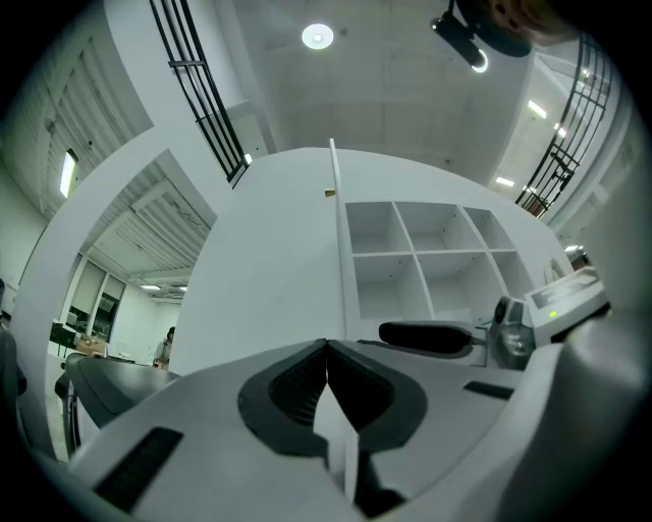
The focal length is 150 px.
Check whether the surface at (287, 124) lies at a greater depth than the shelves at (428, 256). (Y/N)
Y
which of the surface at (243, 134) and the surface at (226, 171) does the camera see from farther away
the surface at (243, 134)
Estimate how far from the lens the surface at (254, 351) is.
Somewhere near 0.66 meters.
